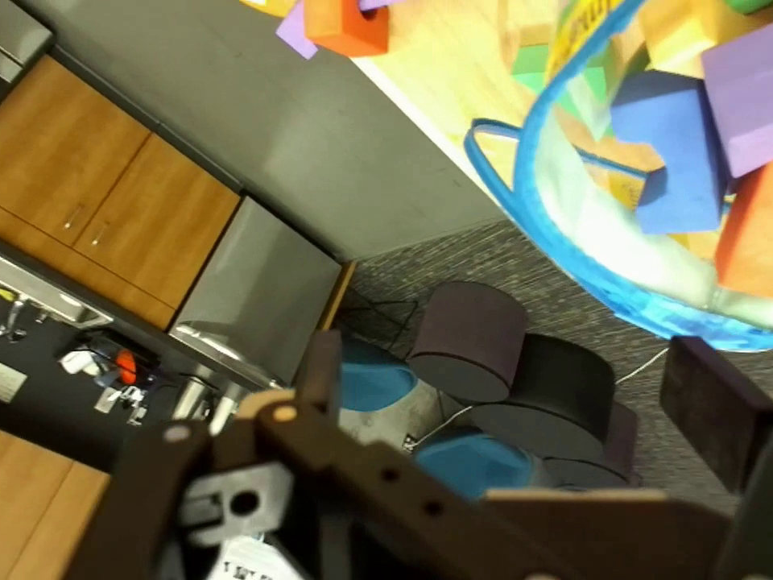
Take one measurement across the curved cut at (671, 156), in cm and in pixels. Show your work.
Real size ≈ 8.3 cm
Edge pixels: (648, 72), (693, 232)
Apparent size = √((693 - 648)² + (232 - 72)²) = 166 px
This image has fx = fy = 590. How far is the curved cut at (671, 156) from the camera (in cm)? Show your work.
Distance from the camera = focal length · real size / apparent size = 590 · 8.3 / 166 = 29.5 cm
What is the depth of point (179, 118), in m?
2.305
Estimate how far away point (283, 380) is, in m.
2.506
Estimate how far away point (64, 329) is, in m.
2.683
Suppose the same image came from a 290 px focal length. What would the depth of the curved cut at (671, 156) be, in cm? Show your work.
Distance from the camera = focal length · real size / apparent size = 290 · 8.3 / 166 = 14.5 cm
